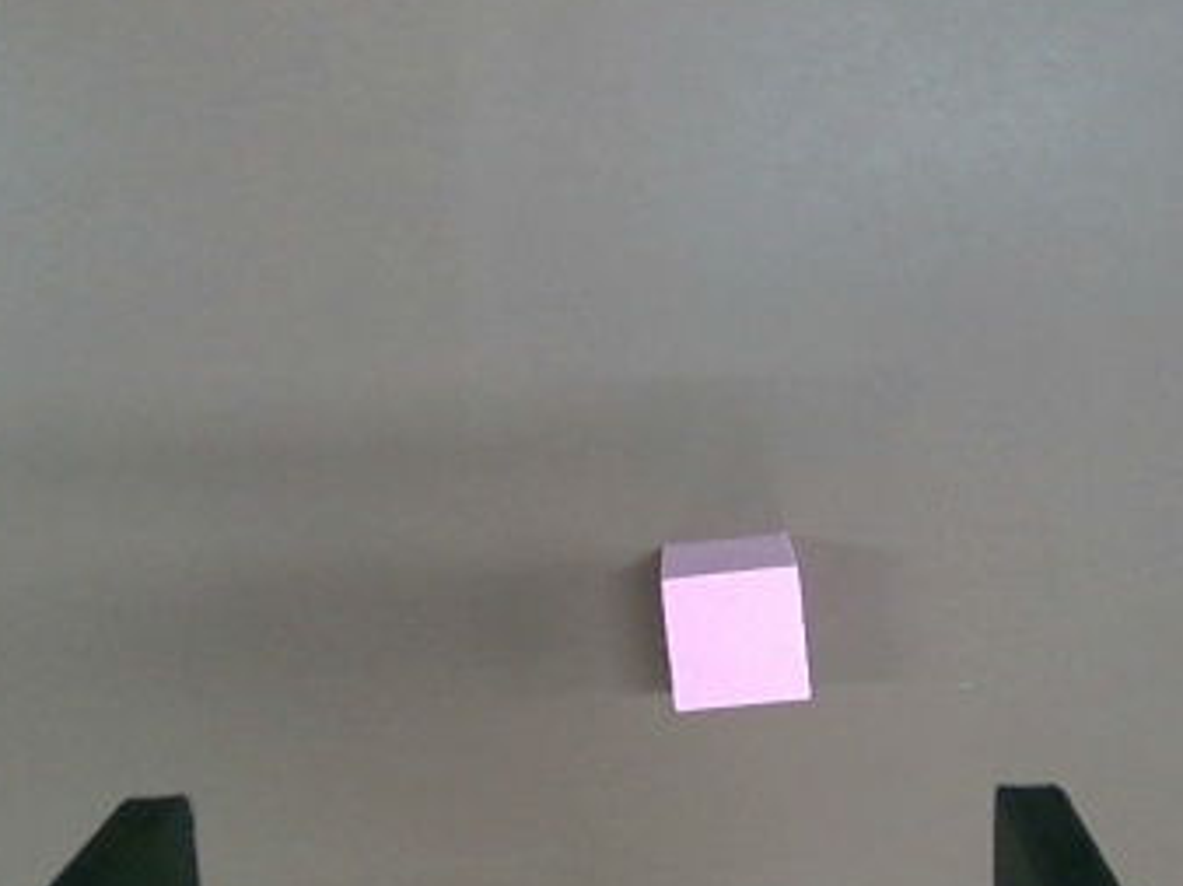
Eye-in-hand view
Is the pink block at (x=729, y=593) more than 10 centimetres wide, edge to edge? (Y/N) N.
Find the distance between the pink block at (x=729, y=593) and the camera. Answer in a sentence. It's 59.2 centimetres away.
